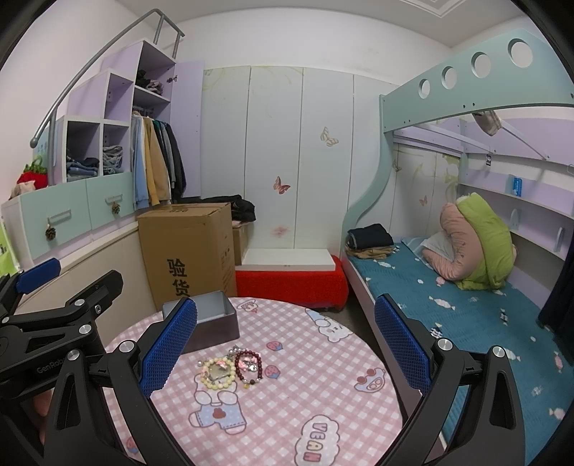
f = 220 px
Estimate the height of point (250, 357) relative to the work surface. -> 0.0 in
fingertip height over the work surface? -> 10.0 in
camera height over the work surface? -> 13.1 in
